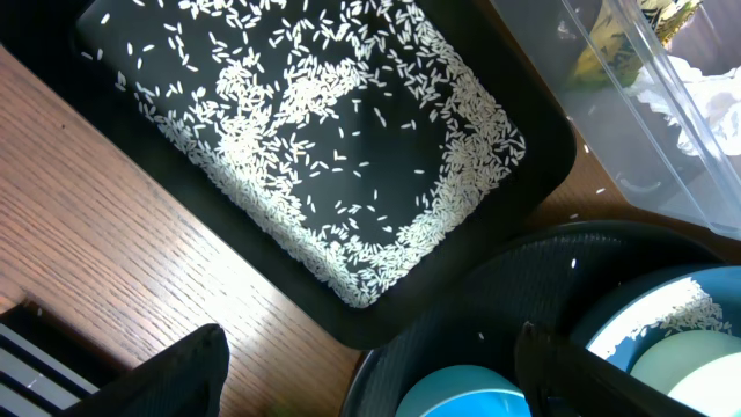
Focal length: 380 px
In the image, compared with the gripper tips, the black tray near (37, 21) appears higher.
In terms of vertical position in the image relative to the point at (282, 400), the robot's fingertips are further up.
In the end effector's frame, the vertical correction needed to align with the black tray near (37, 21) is 0.07 metres up.
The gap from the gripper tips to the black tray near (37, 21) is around 0.24 metres.
